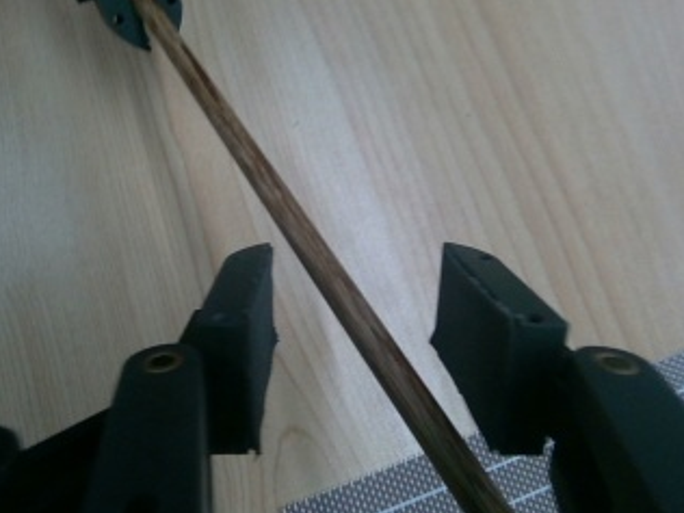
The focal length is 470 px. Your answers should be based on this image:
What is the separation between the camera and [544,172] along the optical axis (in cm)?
19.6

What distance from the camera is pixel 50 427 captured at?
0.143m

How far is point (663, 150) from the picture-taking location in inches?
8.24

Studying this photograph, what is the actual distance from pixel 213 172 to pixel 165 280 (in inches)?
1.70

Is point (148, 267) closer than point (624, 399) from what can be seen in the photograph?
No

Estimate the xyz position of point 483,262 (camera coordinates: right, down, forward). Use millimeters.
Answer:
(27, 1, 93)

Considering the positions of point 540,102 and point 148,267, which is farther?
point 540,102

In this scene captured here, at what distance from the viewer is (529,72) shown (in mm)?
206

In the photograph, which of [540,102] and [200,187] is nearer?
[200,187]

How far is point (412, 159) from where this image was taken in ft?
0.613

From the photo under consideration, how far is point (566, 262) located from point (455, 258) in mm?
114

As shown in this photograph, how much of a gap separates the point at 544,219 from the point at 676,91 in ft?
0.311

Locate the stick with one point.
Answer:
[291,228]

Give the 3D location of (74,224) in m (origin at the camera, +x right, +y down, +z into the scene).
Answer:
(-0.093, -0.011, 0.158)

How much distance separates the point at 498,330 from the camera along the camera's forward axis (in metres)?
0.078

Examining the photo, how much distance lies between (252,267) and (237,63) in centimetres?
12.2

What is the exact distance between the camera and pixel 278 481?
5.98 inches

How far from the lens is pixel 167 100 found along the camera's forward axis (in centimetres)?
17.4
